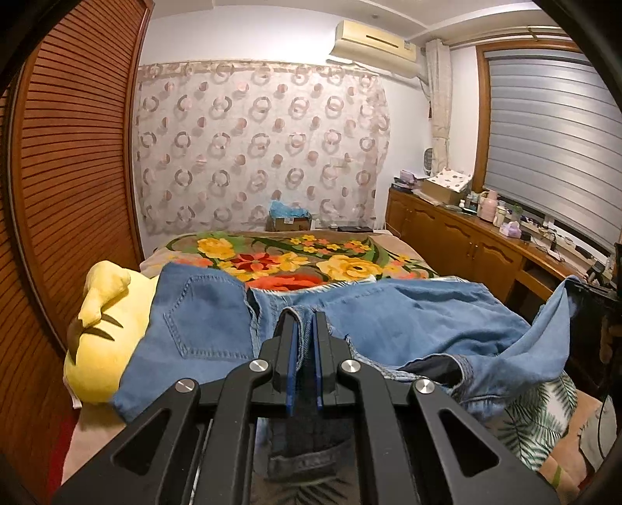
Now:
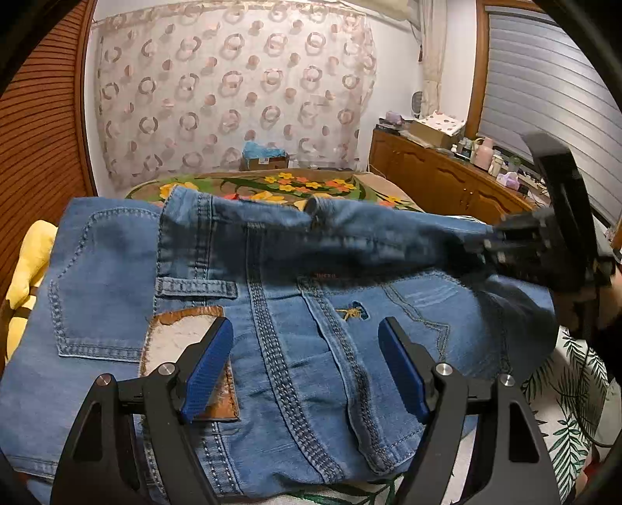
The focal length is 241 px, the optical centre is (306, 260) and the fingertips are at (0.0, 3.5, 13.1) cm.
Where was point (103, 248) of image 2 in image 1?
[200, 299]
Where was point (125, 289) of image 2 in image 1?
[222, 324]
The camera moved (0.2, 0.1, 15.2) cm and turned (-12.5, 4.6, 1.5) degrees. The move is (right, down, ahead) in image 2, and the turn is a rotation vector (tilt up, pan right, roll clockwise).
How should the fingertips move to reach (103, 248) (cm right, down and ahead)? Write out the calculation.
Same point in image 1: (200, 299)
Lens distortion: too large to triangulate
Depth by eye ≈ 14.8 cm
Right of the camera ≈ -16.9 cm
Down from the camera ≈ -1.0 cm
Offset = (right, down, depth) - fingertips = (-16.9, -1.0, 14.8) - (0.0, 3.5, 13.1) = (-16.9, -4.5, 1.7) cm
If I closed now, would that point be between the fingertips? no
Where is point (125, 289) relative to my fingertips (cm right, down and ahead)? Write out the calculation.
Same point in image 1: (222, 324)
Lens distortion: too large to triangulate
Depth by eye ≈ 13.6 cm
Right of the camera ≈ -12.9 cm
Down from the camera ≈ 2.1 cm
Offset = (right, down, depth) - fingertips = (-12.9, 2.1, 13.6) - (0.0, 3.5, 13.1) = (-12.9, -1.4, 0.5) cm
If I closed now, would that point be between the fingertips? no
